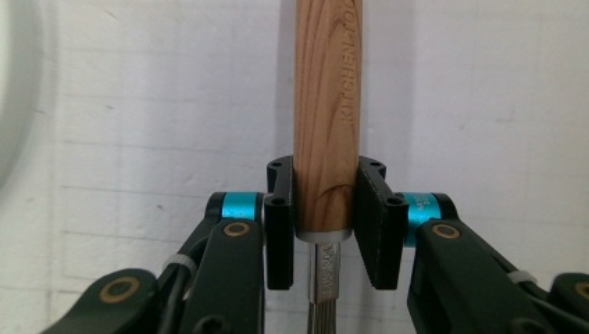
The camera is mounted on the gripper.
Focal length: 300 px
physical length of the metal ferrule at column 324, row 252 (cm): 1.8
